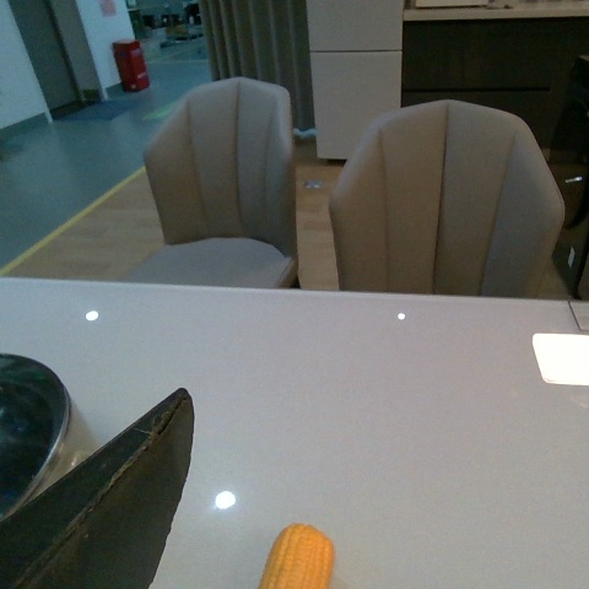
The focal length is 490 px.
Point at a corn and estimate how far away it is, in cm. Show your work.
Pixel: (298, 558)
Edges: (269, 556), (334, 556)
Apparent span = 334 − 269 = 65 px
Physical span ≈ 5.3 cm
Depth = focal length × physical span ÷ apparent span = 490 × 5.3 ÷ 65 = 40.0 cm
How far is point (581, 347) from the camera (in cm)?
68.0
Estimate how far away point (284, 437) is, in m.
0.554
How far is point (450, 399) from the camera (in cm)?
60.2
